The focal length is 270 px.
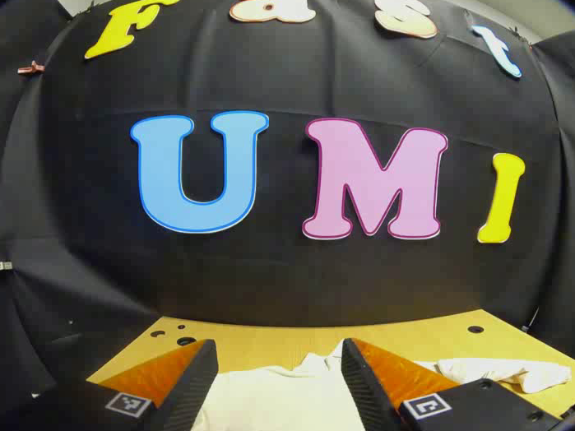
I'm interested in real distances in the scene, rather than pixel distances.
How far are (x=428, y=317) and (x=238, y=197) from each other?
68.3 centimetres

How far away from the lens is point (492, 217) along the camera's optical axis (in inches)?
24.21

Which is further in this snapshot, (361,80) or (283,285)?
(283,285)

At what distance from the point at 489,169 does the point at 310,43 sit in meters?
0.626

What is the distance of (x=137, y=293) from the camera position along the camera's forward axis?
67.0 centimetres

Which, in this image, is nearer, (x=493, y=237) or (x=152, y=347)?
(x=152, y=347)

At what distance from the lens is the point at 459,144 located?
575mm

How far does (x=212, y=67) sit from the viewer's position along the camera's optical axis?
538 mm

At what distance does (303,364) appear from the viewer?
0.501 meters

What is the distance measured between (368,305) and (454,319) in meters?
0.328

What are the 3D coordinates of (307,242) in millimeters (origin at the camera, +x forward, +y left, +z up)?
(629, -48, -73)

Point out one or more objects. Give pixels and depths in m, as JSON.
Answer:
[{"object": "wooden table", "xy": [266, 343], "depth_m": 0.607}]

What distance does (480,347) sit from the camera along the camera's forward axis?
0.478 metres

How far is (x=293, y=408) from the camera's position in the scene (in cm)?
35.2

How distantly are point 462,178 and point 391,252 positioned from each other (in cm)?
30.5

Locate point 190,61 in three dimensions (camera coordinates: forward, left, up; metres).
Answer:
(0.531, 0.242, 0.450)

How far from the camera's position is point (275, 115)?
1.853 ft
